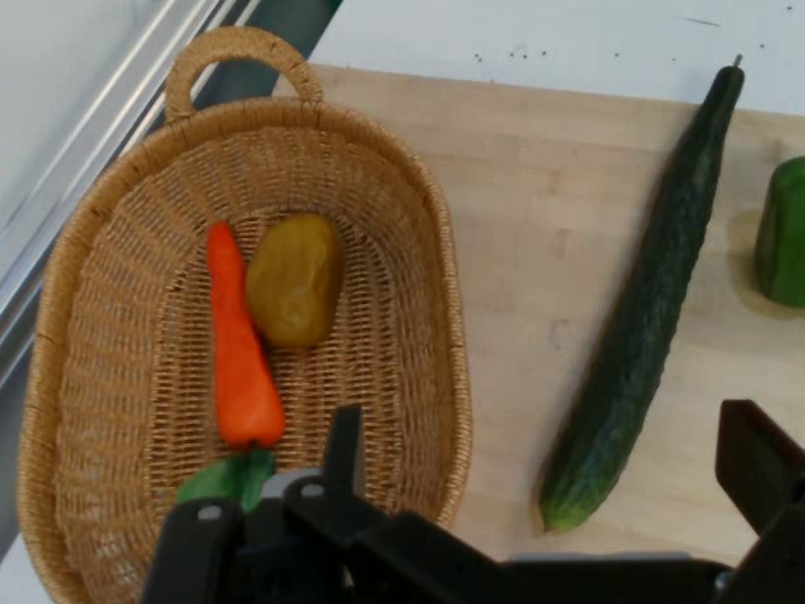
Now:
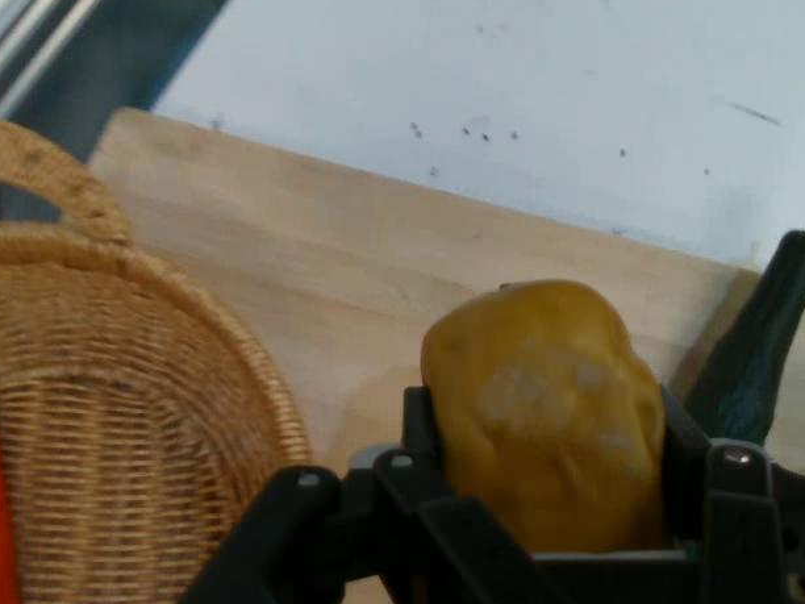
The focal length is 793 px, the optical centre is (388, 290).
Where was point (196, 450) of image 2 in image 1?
[364, 239]
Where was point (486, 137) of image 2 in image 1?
[525, 56]
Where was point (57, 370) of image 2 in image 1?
[271, 207]
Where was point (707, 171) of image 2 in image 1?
[674, 59]
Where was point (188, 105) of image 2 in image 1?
[326, 61]
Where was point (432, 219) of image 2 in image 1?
[495, 101]
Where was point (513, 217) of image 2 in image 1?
[548, 93]
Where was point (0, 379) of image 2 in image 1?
[237, 216]
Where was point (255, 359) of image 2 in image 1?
[404, 147]
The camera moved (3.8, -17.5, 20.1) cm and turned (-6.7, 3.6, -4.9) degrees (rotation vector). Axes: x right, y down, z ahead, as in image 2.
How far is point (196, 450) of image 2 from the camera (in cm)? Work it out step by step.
Same point in image 1: (364, 239)
Lens distortion: small
Corrected for the turn = (364, 239) rotated by (6.7, -3.6, 4.9) degrees = (322, 140)
Disparity in y = 140 - 450 = -310 px
Pixels from centre = 140 - 290 = -150 px
Depth = (focal length · move down - pixels from centre · move ahead) / disparity = (793 · (-17.5) - (-150) · 20.1) / (-310) = (-13877.5 - (-3015)) / (-310) = -10862.5 / (-310) = 35.0 cm
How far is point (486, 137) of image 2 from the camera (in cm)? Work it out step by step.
Same point in image 1: (525, 56)
Lens distortion: small
Corrected for the turn = (525, 56) rotated by (6.7, -3.6, 4.9) degrees = (503, -35)
Disparity in y = -35 - 137 = -172 px
Pixels from centre = -35 - 290 = -325 px
Depth = (focal length · move down - pixels from centre · move ahead) / disparity = (793 · (-17.5) - (-325) · 20.1) / (-172) = (-13877.5 - (-6532.5)) / (-172) = -7345 / (-172) = 42.7 cm
